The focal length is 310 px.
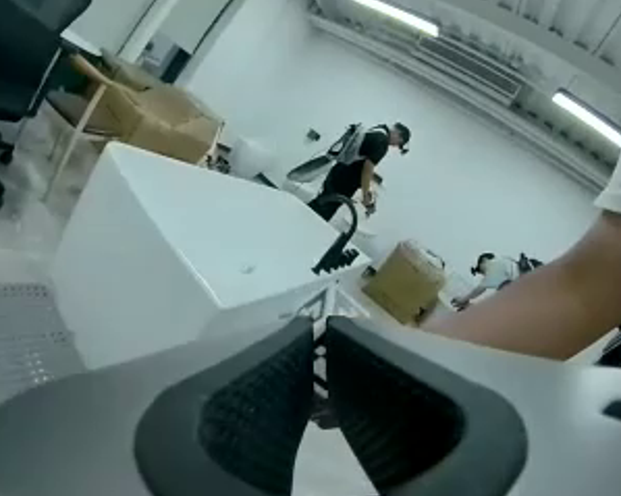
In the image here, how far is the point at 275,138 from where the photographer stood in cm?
447.4

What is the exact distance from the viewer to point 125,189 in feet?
2.672

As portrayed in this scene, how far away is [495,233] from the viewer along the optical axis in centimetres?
348.4

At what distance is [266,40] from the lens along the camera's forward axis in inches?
145.11

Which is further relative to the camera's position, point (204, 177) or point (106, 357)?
point (204, 177)

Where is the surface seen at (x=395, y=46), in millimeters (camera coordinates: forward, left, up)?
(3420, -1128, 2584)

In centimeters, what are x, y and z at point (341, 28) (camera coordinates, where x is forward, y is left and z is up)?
(362.4, -43.2, 303.4)

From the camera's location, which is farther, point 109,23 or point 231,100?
point 231,100

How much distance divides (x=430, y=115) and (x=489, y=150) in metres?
0.873

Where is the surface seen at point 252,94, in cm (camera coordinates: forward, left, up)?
(421.8, 89.0, 225.2)

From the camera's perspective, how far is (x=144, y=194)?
81.8 centimetres

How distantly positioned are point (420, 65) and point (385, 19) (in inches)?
32.04

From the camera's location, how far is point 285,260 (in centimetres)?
113.4

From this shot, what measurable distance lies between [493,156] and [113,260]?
396.9 cm

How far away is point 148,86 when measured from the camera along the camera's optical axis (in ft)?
7.246

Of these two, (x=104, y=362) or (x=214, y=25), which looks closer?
(x=104, y=362)

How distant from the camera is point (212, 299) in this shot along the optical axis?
0.695 m

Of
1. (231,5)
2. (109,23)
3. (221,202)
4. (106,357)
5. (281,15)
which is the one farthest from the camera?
(281,15)

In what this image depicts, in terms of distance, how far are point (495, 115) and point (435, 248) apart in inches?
70.04

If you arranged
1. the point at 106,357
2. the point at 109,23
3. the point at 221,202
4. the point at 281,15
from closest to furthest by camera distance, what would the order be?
1. the point at 106,357
2. the point at 221,202
3. the point at 109,23
4. the point at 281,15

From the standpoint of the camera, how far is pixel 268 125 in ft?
14.765

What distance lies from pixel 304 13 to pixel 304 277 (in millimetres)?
4418

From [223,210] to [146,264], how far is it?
1.325ft
